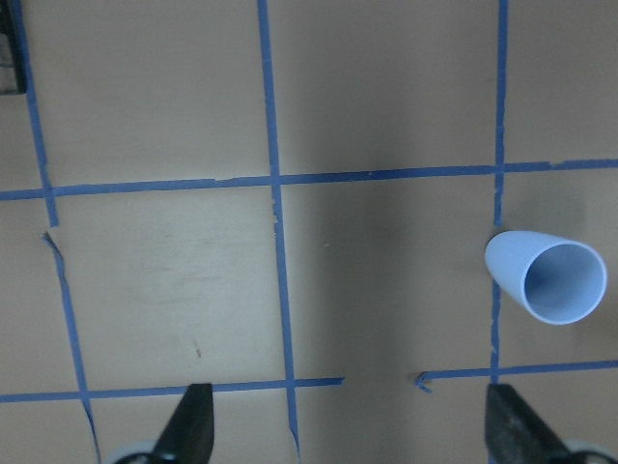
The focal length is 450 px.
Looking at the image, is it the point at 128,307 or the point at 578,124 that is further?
the point at 128,307

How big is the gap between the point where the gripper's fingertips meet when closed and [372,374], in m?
0.39

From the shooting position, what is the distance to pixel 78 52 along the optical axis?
0.45 meters

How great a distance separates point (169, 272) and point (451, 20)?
1.294ft

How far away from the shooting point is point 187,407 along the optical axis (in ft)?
0.42

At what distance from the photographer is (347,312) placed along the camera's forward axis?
0.51m

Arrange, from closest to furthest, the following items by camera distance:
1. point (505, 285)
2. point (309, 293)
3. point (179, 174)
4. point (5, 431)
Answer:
point (505, 285)
point (179, 174)
point (309, 293)
point (5, 431)

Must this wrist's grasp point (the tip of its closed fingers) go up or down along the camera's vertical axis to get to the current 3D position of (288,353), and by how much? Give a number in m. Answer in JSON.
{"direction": "down", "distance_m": 0.082}

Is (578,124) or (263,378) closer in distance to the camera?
(578,124)

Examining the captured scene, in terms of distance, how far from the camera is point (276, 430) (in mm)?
549

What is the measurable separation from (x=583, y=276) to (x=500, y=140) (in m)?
0.16

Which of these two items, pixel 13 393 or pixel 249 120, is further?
pixel 13 393

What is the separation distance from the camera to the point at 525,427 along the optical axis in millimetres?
118

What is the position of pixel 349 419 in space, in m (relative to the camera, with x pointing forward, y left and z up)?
(0.546, -0.046, -0.225)

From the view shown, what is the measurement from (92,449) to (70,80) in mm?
435

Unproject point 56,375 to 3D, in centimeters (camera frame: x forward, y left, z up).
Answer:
(52.9, 30.2, -16.8)

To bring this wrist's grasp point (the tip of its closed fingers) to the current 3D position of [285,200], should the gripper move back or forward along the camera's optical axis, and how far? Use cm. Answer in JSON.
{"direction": "forward", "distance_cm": 32.2}

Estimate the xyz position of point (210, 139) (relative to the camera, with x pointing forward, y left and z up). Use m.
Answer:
(0.467, 0.106, 0.098)

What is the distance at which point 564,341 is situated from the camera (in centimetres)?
52.5

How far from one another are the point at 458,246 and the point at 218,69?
316 mm

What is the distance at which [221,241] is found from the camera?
49.2 centimetres

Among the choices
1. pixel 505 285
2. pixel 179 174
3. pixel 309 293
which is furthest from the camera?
pixel 309 293

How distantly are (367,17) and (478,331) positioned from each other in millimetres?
363

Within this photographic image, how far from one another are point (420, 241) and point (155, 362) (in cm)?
33.6

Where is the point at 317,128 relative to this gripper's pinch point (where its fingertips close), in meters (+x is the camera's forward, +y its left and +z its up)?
(0.305, 0.007, 0.167)

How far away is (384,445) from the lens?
555 mm

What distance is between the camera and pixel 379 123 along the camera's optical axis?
1.524 feet
